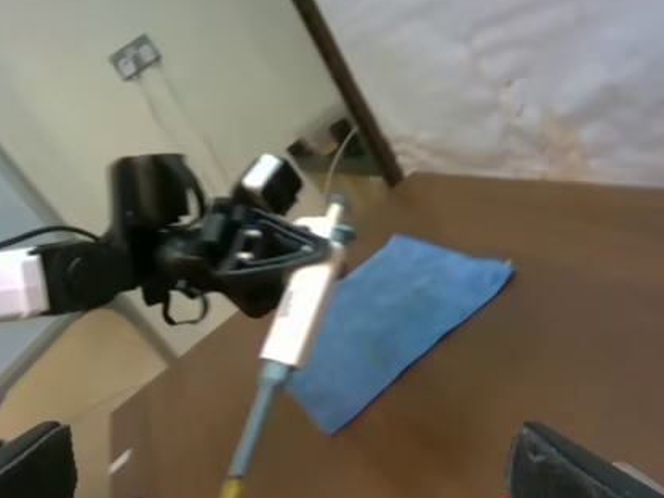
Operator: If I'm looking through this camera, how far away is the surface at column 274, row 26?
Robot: around 1749 mm
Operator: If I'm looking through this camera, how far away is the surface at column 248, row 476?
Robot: around 615 mm
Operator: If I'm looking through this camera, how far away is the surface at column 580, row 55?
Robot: around 634 mm
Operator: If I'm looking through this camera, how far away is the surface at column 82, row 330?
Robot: around 1550 mm
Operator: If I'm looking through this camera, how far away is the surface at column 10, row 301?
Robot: around 401 mm
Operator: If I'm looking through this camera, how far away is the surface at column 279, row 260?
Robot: around 403 mm
